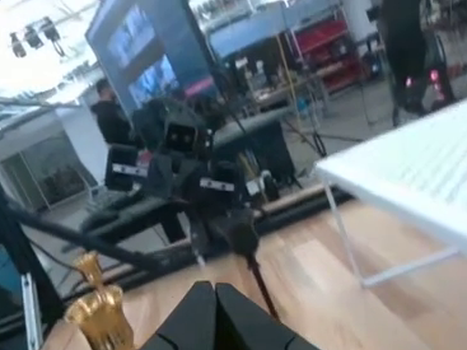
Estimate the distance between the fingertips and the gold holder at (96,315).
Approximately 11.4 centimetres.
